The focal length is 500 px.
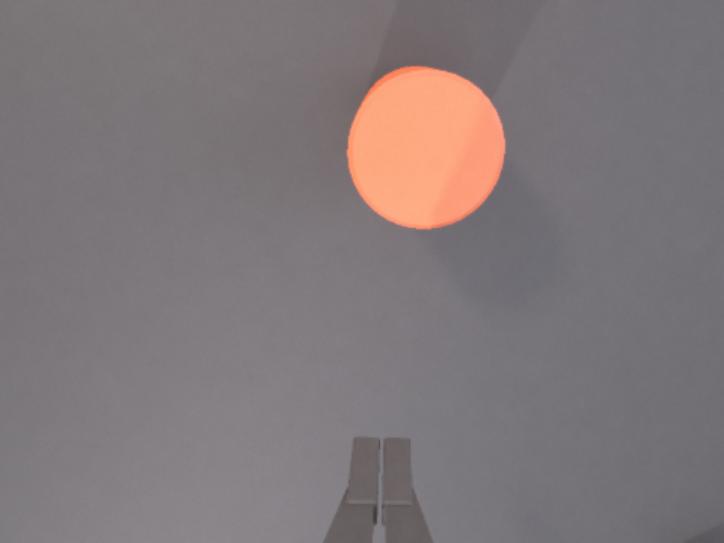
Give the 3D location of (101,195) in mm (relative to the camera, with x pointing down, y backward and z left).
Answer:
(-30, -202, 101)

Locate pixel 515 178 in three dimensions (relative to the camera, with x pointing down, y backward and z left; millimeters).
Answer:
(-36, -191, -60)

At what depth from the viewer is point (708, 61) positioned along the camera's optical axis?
171 millimetres

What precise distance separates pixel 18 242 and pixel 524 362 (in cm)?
22.0

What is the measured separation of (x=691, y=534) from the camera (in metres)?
0.26

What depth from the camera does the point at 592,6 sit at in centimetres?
16.7

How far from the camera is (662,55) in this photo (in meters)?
0.17

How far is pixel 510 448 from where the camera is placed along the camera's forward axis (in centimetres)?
24.4

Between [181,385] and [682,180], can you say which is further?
[181,385]

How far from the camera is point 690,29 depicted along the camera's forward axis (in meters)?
0.17

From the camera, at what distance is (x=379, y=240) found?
20.4 cm

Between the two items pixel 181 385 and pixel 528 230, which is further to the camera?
pixel 181 385

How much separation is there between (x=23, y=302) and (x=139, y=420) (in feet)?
0.24

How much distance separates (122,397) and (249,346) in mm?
68

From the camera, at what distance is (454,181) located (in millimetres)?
136

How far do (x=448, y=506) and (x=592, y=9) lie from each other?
237mm

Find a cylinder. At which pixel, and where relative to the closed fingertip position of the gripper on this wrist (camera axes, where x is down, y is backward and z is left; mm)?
[426,148], offset (-79, -4, -12)
